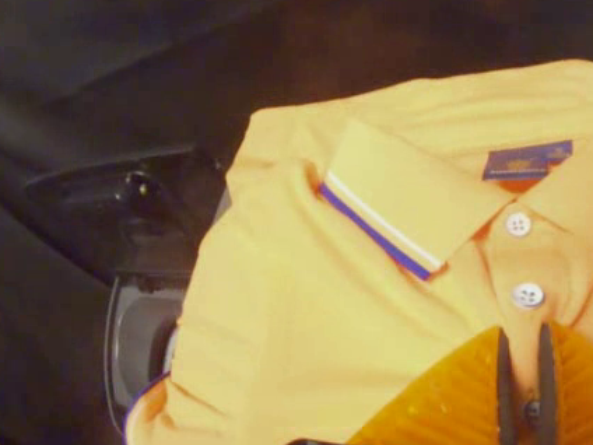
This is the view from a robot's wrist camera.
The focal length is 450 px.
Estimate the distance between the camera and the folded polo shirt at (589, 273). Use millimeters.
The camera is separated from the folded polo shirt at (589, 273) by 122 mm.

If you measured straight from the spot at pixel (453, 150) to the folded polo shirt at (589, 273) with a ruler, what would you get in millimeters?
The estimated distance from the folded polo shirt at (589, 273) to the spot at pixel (453, 150) is 92 mm.

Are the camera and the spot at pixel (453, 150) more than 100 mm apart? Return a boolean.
True

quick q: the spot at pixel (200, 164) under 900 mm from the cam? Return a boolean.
True

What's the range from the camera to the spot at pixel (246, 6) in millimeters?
In camera coordinates, the spot at pixel (246, 6) has a depth of 561 mm.

